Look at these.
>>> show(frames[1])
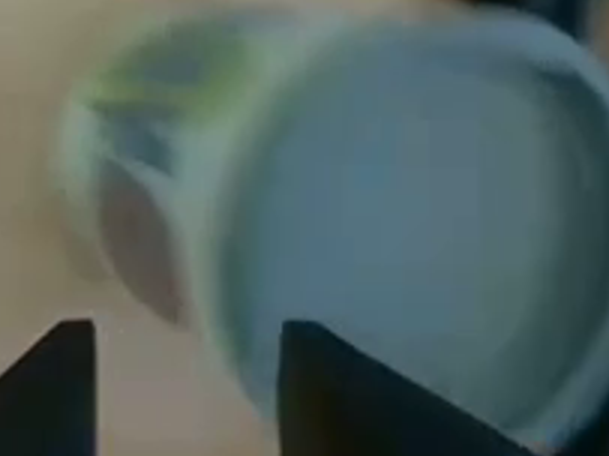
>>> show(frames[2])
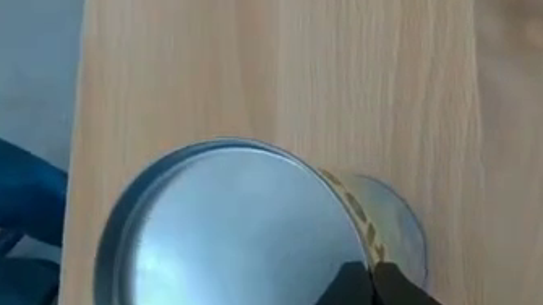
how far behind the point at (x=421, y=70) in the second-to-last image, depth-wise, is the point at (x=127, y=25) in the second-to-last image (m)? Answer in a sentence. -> From the camera, the point at (x=127, y=25) in the second-to-last image is more distant than the point at (x=421, y=70) in the second-to-last image by 0.061m.
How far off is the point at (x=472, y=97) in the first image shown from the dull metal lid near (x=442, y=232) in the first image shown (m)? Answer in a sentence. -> The segment joining the dull metal lid near (x=442, y=232) in the first image shown and the point at (x=472, y=97) in the first image shown has a length of 0.017m.
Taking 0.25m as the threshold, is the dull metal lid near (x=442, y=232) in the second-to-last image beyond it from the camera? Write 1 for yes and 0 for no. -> 0
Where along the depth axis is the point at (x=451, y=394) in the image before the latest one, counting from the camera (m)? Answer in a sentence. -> Along the camera's viewing axis, the point at (x=451, y=394) in the image before the latest one is 0.134m out.
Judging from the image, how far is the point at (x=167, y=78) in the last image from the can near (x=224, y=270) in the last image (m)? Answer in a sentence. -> The Euclidean distance from the point at (x=167, y=78) in the last image to the can near (x=224, y=270) in the last image measures 0.161m.
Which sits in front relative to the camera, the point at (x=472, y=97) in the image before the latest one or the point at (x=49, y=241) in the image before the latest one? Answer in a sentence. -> Of the point at (x=49, y=241) in the image before the latest one and the point at (x=472, y=97) in the image before the latest one, the one nearer the lens is the point at (x=472, y=97) in the image before the latest one.
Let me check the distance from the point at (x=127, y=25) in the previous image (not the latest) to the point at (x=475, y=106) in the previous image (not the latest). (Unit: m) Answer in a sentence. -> The real-world distance between the point at (x=127, y=25) in the previous image (not the latest) and the point at (x=475, y=106) in the previous image (not the latest) is approximately 0.081m.
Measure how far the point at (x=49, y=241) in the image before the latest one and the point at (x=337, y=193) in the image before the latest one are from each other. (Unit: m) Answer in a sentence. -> The real-world distance between the point at (x=49, y=241) in the image before the latest one and the point at (x=337, y=193) in the image before the latest one is approximately 0.083m.
